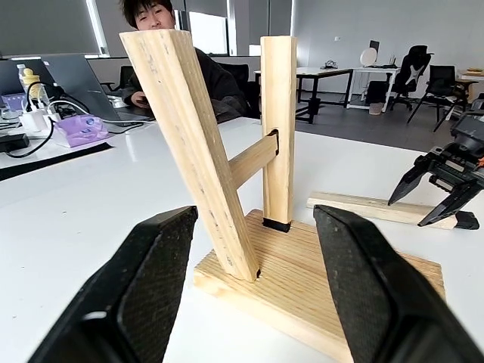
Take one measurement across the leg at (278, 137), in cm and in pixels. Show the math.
True size ≈ 21.5 cm
Opposite edges: (278, 37), (278, 228)
Apparent size = 228 - 37 = 191 px
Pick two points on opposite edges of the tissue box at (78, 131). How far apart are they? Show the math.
True size ≈ 7.9 cm
Opposite edges: (75, 117), (82, 144)
Apparent size = √((82 - 75)² + (144 - 117)²) = 28 px
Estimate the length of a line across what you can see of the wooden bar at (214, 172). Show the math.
True size ≈ 21.1 cm
Opposite edges: (153, 30), (257, 273)
Apparent size = √((257 - 153)² + (273 - 30)²) = 264 px
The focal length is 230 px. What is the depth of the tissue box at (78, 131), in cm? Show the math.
Depth = focal length · true size / apparent size = 230 · 7.9 / 28 = 64.9 cm
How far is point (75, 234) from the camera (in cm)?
34.6
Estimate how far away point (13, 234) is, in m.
0.343
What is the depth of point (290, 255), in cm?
27.4
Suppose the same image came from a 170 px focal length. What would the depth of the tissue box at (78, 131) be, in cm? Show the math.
Depth = focal length · true size / apparent size = 170 · 7.9 / 28 = 48.0 cm
